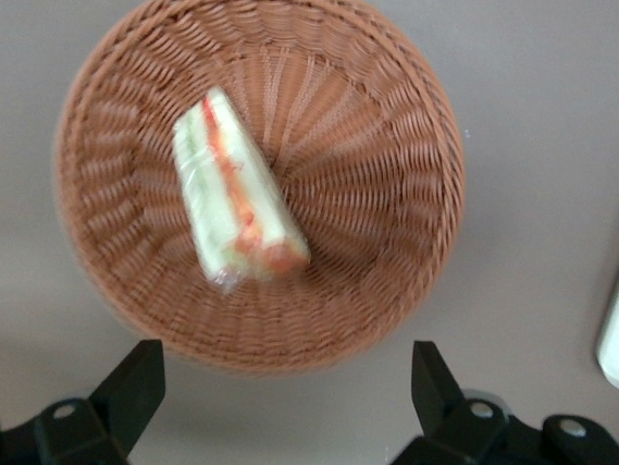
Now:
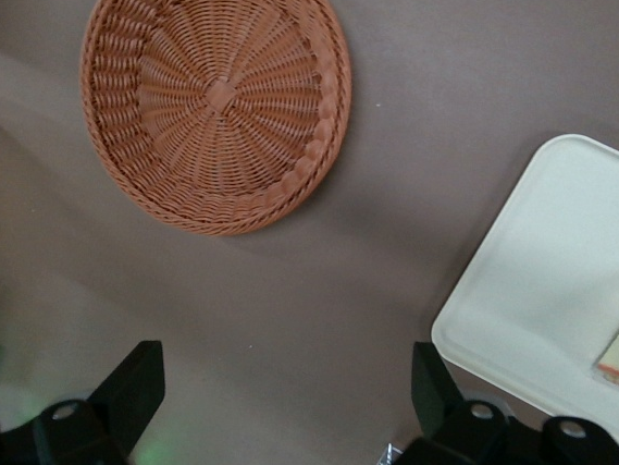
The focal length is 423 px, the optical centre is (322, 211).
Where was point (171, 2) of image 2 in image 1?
[156, 90]
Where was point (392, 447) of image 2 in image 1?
out of view
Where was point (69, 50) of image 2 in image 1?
[21, 195]
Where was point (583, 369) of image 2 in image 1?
out of view
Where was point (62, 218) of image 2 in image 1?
hidden
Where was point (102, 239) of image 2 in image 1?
hidden
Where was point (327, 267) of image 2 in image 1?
[456, 333]
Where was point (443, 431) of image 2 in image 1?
on the gripper
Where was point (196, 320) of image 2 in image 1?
[312, 449]
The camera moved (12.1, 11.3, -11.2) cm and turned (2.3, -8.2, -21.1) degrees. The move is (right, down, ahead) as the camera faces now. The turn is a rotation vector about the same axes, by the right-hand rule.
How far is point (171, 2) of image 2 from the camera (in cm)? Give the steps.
Match in image 1: (156, 90)
Lens distortion: small
With the camera's turn undone = (156, 90) rotated by (-2.3, 8.2, 21.1) degrees = (271, 74)
Parallax in x = 271 - 171 = 100 px
Pixels from centre = 271 - 322 = -51 px
Depth = (focal length * move right - pixels from centre * move ahead) / parallax = (423 * 12.1 - (-51) * (-11.2)) / 100 = (5118.3 - 571.2) / 100 = 4547.1 / 100 = 45.5 cm
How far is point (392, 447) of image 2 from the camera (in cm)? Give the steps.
Match in image 1: out of view, so can't triangulate
Depth ~ 50.7 cm
